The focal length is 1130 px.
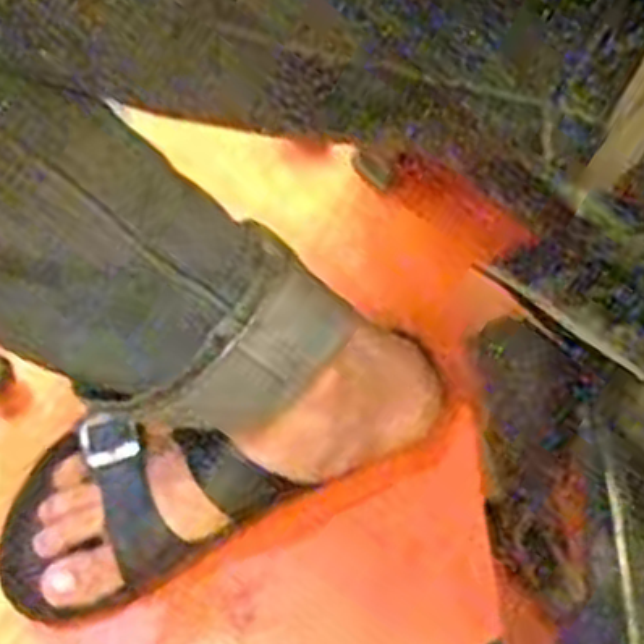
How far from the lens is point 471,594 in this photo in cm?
63.8

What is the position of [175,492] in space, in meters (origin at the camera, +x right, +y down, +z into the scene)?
(-0.080, 0.094, 0.621)

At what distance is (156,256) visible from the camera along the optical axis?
552 millimetres

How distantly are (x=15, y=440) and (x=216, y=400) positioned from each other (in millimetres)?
218

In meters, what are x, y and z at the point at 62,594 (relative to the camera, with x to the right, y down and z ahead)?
(-0.143, 0.151, 0.622)

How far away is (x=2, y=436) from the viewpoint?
72.3 cm

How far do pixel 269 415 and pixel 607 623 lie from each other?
1.061 feet

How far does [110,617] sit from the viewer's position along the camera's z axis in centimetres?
63.8

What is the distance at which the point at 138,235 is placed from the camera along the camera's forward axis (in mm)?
545

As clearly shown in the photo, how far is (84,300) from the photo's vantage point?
21.40 inches

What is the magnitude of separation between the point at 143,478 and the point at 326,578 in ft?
0.40

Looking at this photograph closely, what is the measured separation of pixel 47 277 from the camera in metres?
0.53

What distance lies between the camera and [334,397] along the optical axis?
582mm

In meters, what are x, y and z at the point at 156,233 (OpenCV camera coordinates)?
(-0.079, -0.041, 0.549)

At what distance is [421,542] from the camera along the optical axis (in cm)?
65.4
